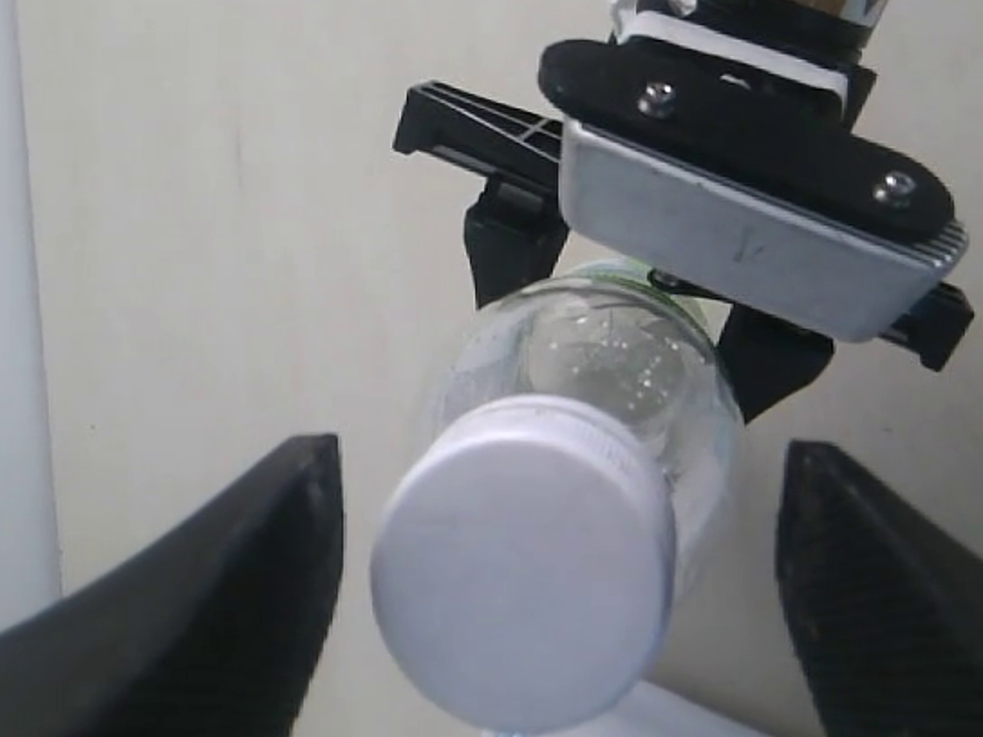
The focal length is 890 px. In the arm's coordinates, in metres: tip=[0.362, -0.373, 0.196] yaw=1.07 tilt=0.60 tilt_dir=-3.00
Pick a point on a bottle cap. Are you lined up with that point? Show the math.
Bottle cap: pixel (524, 557)
Where the gripper would land if lowered straight down: (572, 504)
Gap right in the picture ≈ -0.003 m
Gap up in the picture ≈ -0.005 m
Picture right, in the arm's axes = (cos(yaw), sin(yaw)) = (cos(1.07), sin(1.07)) = (0.480, 0.877)
Picture up, in the arm's axes = (-sin(yaw), cos(yaw)) = (-0.877, 0.480)
Move = gap right × picture right + gap up × picture up = -0.003 × (0.480, 0.877) + (-0.005) × (-0.877, 0.480) = (0.003, -0.005) m
New position = tip + move = (0.362, -0.373) + (0.003, -0.005) = (0.365, -0.378) m
Length of the move = √(0.003² + (-0.005)²) = 0.006 m
Lined up (within 0.02 m)? 0.006 < 0.02, so yes
